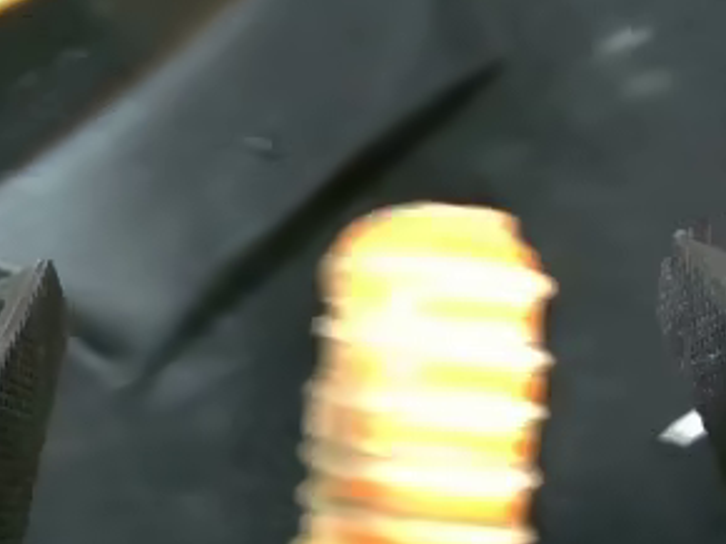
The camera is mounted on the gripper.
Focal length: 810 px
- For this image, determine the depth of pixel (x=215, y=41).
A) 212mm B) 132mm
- A
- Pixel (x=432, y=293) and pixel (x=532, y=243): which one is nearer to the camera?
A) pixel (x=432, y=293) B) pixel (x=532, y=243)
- A
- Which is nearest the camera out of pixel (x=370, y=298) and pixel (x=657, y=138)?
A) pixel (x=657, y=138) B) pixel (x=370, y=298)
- B
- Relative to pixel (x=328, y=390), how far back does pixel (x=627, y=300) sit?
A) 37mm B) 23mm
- A
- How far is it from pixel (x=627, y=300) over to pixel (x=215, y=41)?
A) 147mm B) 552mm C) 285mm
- A
